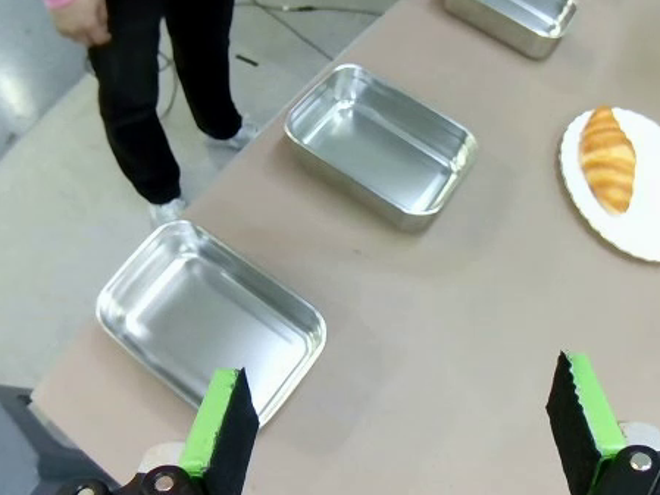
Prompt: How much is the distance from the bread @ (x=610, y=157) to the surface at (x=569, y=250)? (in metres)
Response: about 0.126 m

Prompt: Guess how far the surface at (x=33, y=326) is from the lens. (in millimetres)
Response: about 1388 mm

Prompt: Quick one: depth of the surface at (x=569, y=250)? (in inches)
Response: about 21.7 in

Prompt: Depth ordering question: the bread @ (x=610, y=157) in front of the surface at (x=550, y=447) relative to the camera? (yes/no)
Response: no

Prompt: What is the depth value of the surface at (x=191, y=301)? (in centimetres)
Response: about 49.6 cm

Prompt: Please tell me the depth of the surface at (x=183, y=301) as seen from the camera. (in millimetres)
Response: about 495 mm

